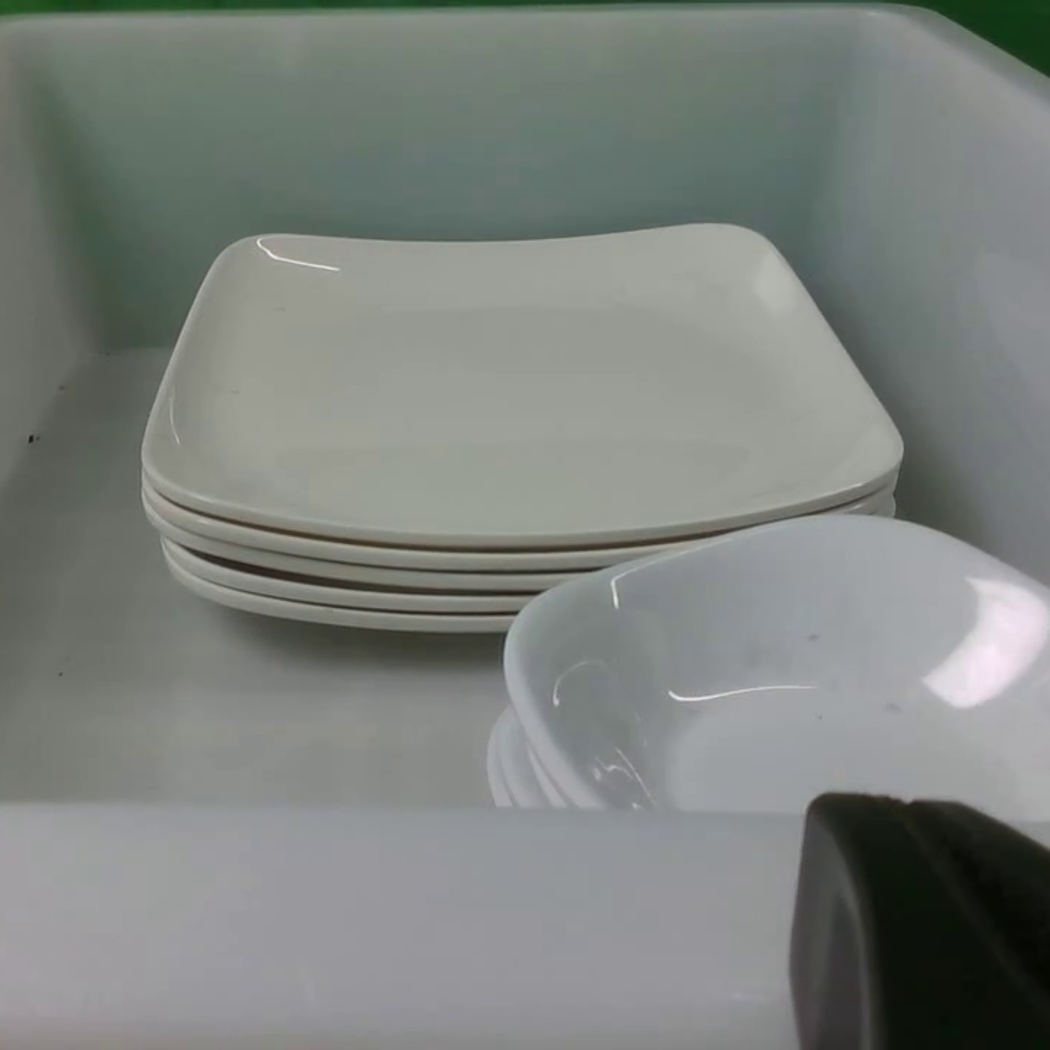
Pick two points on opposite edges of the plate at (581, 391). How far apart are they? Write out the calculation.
Physical size: about 23.2 cm
Opposite edges: (158, 398), (863, 381)
Size in the image = sqrt((863 - 158)^2 + (398 - 381)^2) = 705 px
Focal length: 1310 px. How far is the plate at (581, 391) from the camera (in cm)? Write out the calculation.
Depth = focal length * physical size / size in the image = 1310 * 23.2 / 705 = 43.1 cm
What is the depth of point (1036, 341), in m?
0.389
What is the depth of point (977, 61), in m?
0.452
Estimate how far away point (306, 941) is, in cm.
12.3
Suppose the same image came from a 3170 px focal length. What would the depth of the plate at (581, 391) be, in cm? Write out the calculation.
Depth = focal length * physical size / size in the image = 3170 * 23.2 / 705 = 104.3 cm
